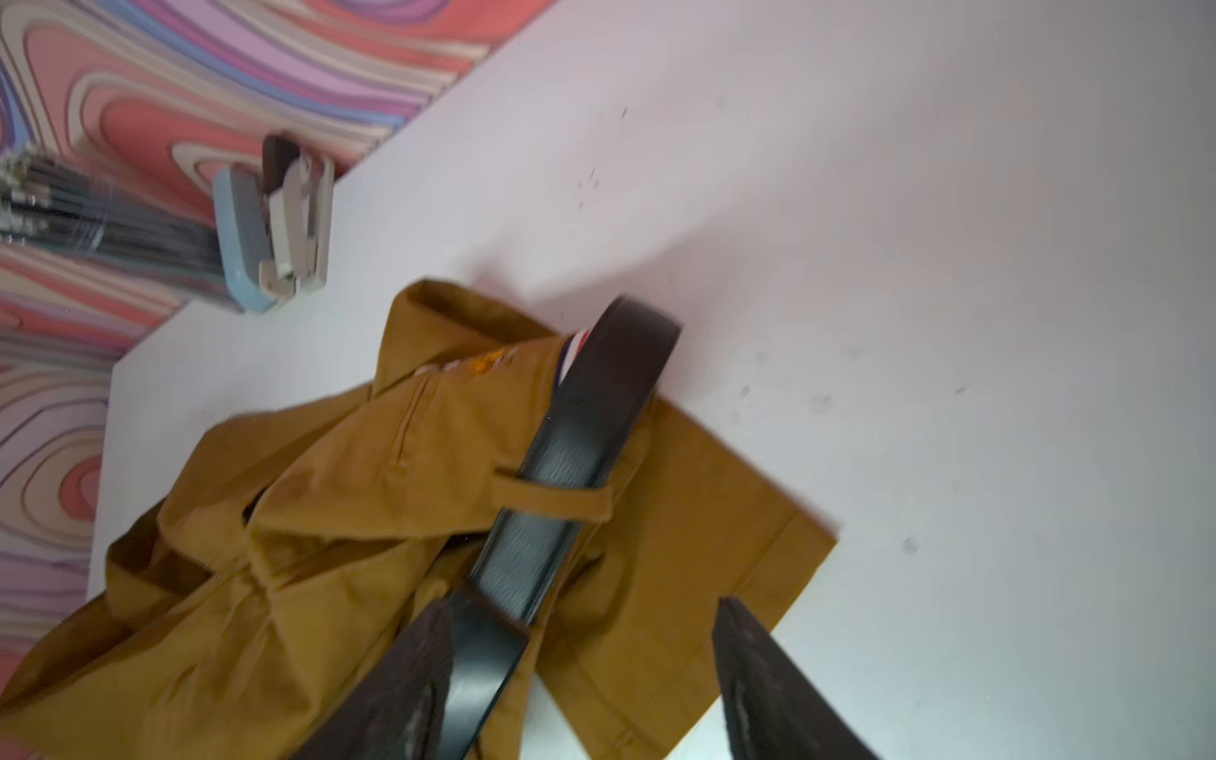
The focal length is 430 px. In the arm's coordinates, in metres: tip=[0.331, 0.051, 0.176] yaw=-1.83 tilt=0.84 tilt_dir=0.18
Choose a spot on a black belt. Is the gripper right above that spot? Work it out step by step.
Black belt: at (449, 663)
Going straight down, the gripper lands at: (715, 555)
Gap right in the picture ≈ -0.017 m
Gap up in the picture ≈ -0.003 m
Picture right, in the arm's axes = (cos(yaw), sin(yaw)) = (cos(-1.83), sin(-1.83)) = (-0.256, -0.967)
Picture up, in the arm's axes = (-sin(yaw), cos(yaw)) = (0.967, -0.256)
Move = gap right · picture right + gap up · picture up = -0.017 · (-0.256, -0.967) + (-0.003) · (0.967, -0.256) = (0.001, 0.017) m
New position = tip + move = (0.331, 0.051) + (0.001, 0.017) = (0.332, 0.068) m
Distance to move = √(0.001² + 0.017²) = 0.017 m
Lined up (within 0.02 m)? 0.017 < 0.02, so yes
